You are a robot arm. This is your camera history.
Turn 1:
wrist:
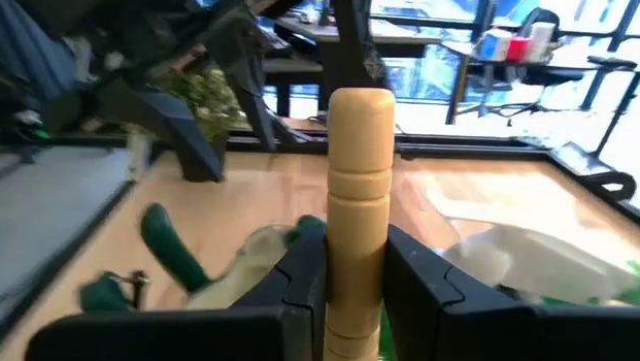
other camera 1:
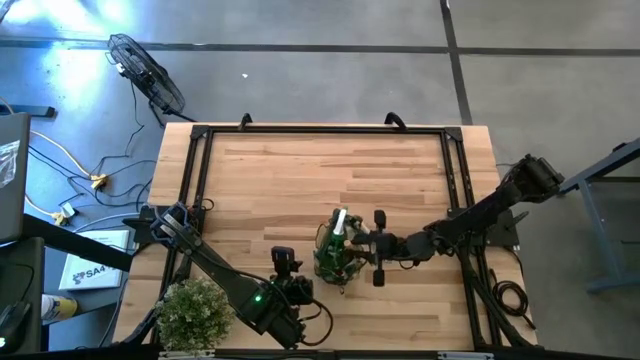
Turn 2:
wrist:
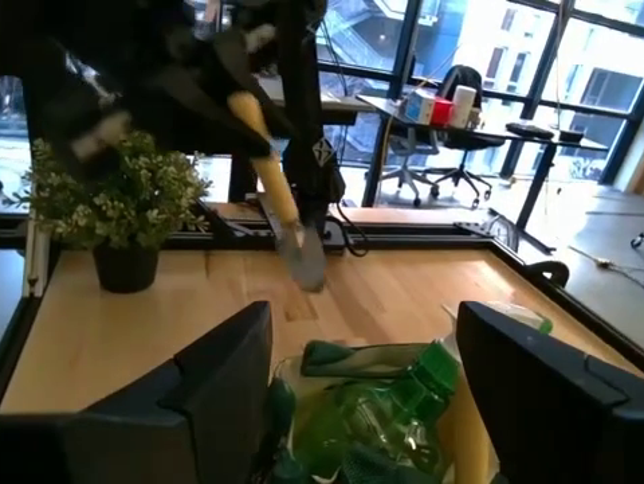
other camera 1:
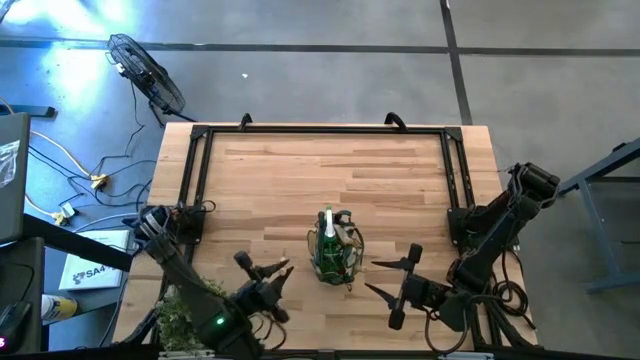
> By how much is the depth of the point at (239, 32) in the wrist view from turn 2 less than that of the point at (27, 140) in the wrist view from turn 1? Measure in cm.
28.6
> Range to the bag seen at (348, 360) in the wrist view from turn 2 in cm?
27.2
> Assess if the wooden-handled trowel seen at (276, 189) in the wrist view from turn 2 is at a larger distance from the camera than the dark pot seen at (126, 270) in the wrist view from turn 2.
no
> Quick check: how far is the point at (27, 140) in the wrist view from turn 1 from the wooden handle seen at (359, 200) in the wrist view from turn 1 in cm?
70.0
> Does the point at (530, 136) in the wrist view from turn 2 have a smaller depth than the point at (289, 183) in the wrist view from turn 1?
no
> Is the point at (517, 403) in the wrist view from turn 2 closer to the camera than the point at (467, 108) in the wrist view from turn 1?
yes
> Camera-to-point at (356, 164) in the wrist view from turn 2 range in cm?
336.4
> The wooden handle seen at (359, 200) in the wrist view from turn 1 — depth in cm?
8.5
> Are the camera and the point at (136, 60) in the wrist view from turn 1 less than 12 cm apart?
no
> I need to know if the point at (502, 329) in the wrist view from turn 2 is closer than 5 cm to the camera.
no
